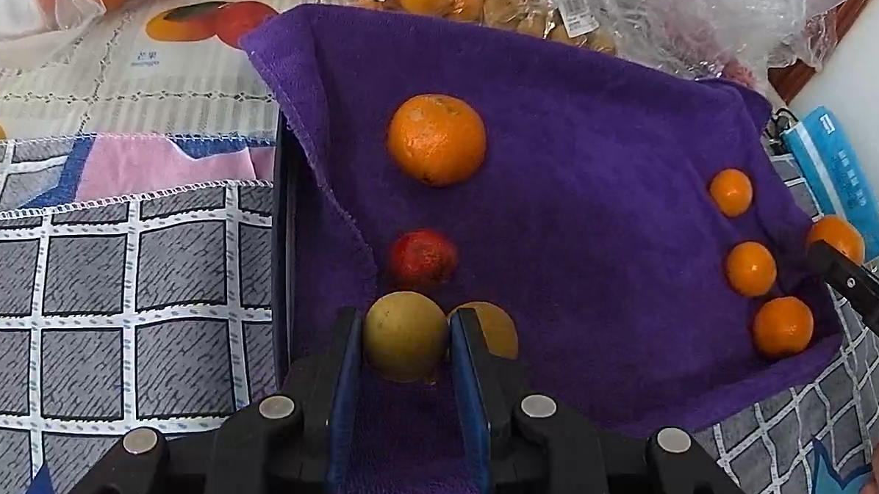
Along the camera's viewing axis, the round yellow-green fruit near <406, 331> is 0.114 m out.
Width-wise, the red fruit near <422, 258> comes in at 0.025 m.
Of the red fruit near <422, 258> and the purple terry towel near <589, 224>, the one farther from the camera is the purple terry towel.
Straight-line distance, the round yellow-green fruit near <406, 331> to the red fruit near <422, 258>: 0.045 m.
